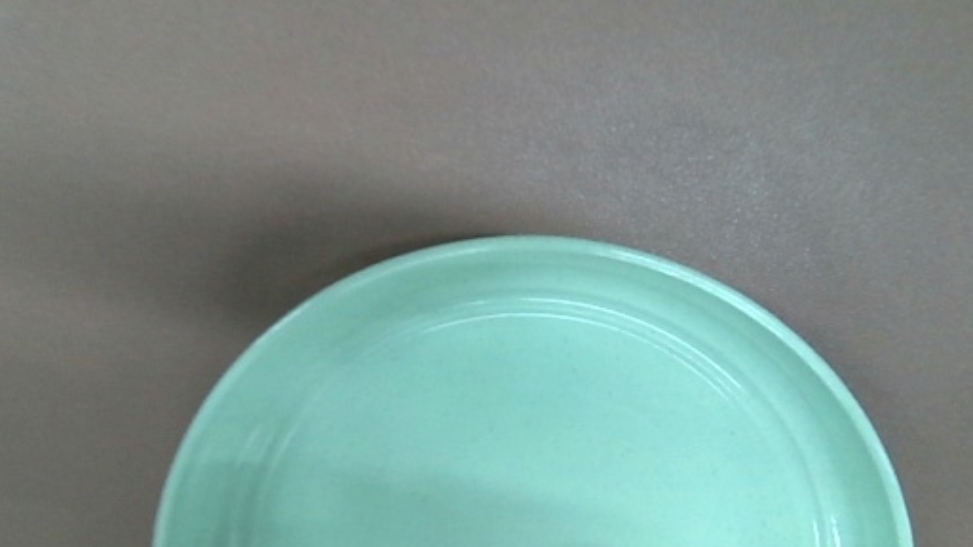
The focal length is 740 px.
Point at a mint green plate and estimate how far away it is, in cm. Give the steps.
Pixel: (574, 426)
Endpoints: (178, 456), (908, 538)
Apparent span = sqrt((908 - 178)^2 + (538 - 456)^2) = 735 px
True span: about 18.4 cm
Depth = focal length * true span / apparent span = 740 * 18.4 / 735 = 18.5 cm
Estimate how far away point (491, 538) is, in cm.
20.9
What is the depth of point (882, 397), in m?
0.197
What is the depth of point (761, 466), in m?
0.198
